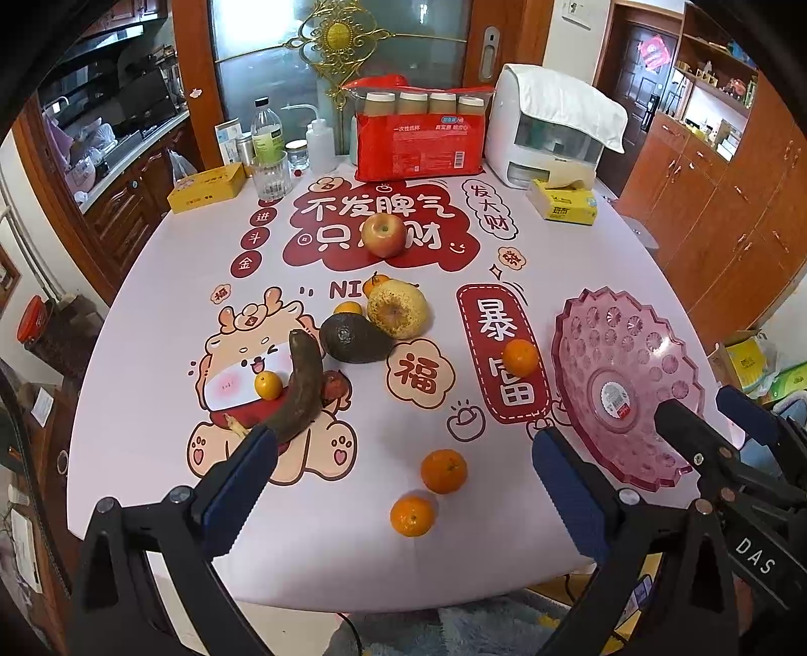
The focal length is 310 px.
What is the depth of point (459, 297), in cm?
42.5
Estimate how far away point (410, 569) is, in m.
0.242
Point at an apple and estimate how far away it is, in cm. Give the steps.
Position in the image: (385, 235)
Opposite edges: (360, 233), (405, 238)
Span in pixels = sqrt((405 - 360)**2 + (238 - 233)**2) = 45 px
Physical span ~ 6.6 cm
Distance = focal length * physical span / span in pixels = 310 * 6.6 / 45 = 45.5 cm
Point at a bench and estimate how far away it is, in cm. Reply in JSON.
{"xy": [152, 283], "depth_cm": 42.5}
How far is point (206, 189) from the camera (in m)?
0.528
